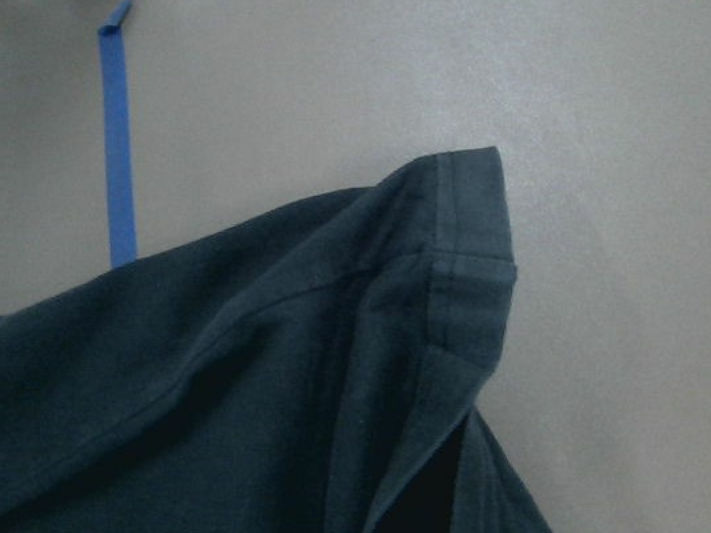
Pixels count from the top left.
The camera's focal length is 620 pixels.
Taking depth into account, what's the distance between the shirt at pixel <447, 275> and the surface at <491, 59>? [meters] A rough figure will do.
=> Roughly 0.10 meters.
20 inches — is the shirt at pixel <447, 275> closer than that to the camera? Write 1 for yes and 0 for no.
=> 1
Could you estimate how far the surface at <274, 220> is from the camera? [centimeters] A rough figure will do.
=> Close to 21 centimeters.
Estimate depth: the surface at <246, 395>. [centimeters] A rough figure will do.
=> That's 19 centimeters.
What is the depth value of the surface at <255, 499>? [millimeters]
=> Estimated at 187 millimeters.
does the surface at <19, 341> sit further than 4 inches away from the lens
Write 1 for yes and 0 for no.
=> 1
